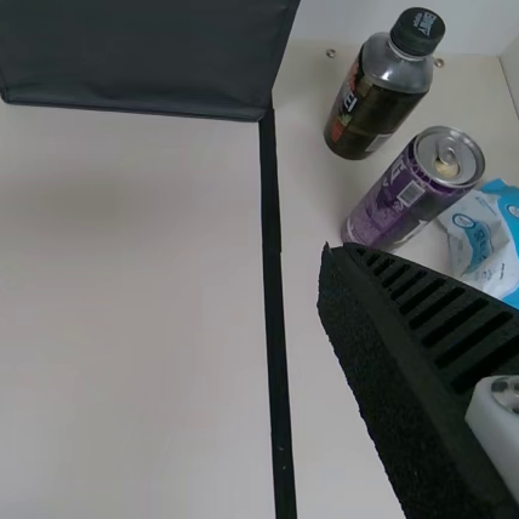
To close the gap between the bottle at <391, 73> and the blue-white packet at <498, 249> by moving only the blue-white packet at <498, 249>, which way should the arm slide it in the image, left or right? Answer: Left.
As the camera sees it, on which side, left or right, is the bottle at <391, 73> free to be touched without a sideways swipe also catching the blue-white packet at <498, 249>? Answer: Left.
